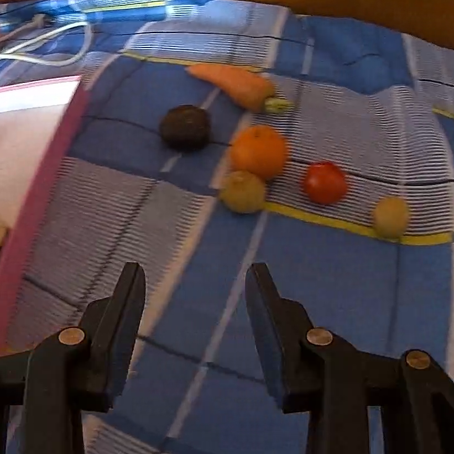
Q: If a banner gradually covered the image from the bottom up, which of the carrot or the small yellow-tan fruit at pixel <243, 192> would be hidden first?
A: the small yellow-tan fruit
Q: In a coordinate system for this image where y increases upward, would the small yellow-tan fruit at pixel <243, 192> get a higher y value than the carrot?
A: no
